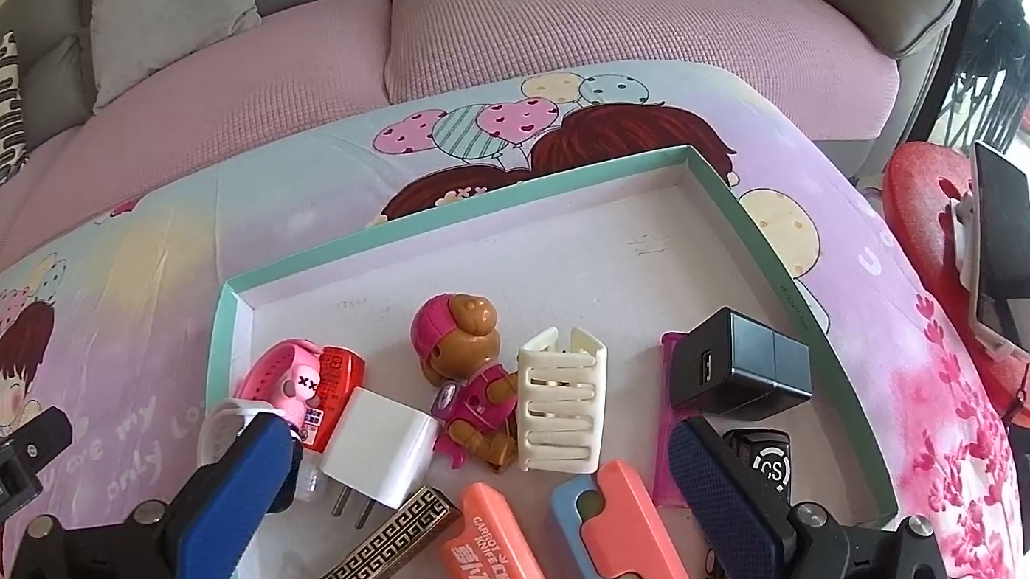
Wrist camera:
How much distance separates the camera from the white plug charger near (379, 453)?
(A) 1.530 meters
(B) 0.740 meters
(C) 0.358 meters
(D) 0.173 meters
D

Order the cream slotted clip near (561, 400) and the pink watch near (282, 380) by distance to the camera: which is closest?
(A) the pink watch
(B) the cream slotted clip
B

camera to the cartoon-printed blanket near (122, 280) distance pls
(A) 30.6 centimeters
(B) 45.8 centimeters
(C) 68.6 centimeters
A

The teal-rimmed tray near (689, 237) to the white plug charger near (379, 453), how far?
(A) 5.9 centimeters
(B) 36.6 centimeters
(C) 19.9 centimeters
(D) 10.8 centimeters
C

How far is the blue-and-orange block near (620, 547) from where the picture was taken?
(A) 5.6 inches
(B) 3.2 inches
A

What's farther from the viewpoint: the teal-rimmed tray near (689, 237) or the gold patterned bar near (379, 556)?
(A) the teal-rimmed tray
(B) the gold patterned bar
A

